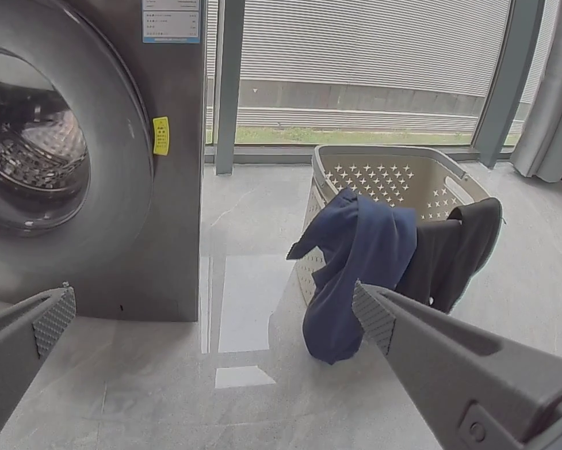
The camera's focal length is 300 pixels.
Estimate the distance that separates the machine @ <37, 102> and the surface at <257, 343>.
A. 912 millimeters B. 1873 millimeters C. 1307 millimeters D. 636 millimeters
D

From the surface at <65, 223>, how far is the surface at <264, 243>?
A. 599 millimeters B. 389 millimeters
A

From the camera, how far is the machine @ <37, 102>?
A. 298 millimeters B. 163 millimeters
A

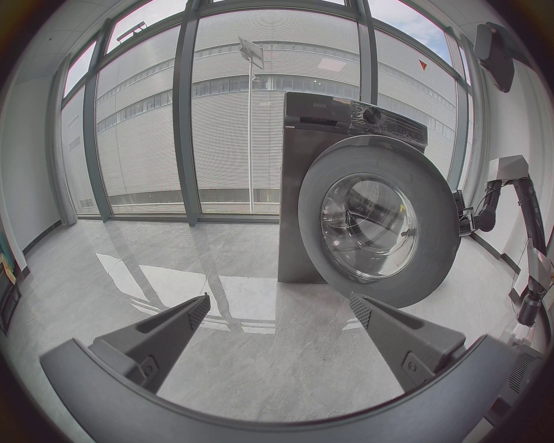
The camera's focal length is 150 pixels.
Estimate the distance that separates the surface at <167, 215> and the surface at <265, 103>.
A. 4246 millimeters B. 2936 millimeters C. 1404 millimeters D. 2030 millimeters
C

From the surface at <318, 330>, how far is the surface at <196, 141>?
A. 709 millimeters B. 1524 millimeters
B

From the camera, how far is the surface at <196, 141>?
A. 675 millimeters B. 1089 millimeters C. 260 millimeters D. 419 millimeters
B

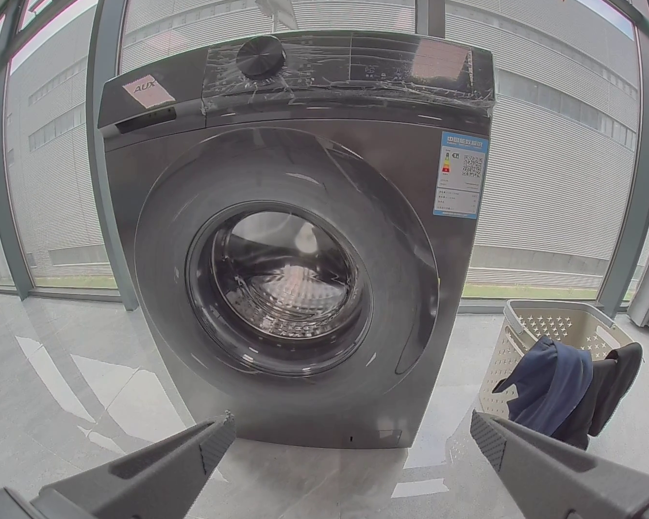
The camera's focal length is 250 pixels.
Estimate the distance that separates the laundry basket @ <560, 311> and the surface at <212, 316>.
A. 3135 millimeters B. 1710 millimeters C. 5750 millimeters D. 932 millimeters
D

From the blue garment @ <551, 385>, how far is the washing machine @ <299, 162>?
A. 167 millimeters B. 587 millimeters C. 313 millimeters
B

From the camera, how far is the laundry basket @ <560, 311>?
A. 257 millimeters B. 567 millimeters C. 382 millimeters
B

